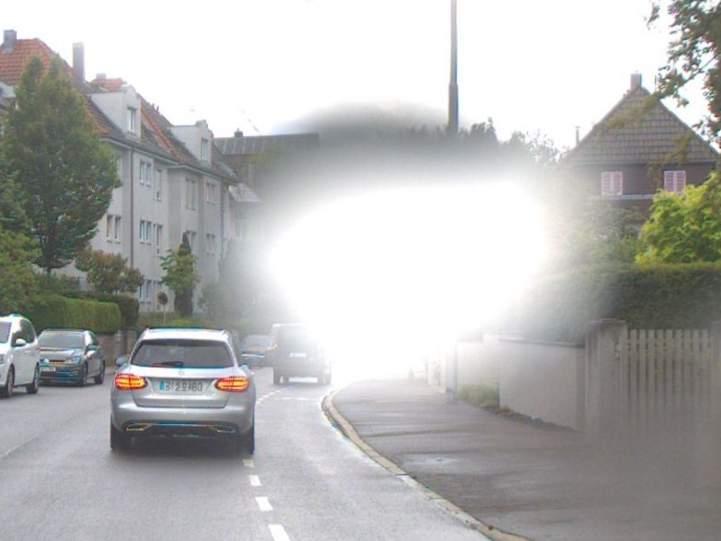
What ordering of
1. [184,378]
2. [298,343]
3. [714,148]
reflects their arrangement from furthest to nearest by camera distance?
[298,343] > [184,378] > [714,148]

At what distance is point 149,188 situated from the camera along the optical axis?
7534 cm

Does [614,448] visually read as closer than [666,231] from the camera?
Yes

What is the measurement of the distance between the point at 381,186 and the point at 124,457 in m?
37.2

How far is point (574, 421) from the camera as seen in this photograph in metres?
21.3

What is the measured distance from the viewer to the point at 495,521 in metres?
11.1

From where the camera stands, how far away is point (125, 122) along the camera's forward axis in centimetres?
7361

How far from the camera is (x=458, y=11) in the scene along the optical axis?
30205 millimetres

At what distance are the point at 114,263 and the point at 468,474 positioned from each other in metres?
50.9

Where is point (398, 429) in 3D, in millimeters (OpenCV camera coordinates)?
(533, 2170, 21562)

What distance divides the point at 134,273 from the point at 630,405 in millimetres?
48184

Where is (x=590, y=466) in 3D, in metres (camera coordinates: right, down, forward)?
(2.28, 1.87, 15.15)

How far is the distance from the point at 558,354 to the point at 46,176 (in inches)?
1418

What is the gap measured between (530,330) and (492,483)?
13274 mm

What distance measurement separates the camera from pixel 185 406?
1689 cm

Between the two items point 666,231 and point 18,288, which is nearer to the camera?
point 666,231

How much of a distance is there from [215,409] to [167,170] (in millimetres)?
63570

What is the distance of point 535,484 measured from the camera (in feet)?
45.5

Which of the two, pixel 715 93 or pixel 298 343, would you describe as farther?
pixel 298 343

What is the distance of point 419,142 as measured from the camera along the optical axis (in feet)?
178

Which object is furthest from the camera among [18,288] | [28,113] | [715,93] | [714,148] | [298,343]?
[28,113]

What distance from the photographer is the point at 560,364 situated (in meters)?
22.6

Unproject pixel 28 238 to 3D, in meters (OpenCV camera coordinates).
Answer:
(-12.08, -1.11, 53.81)
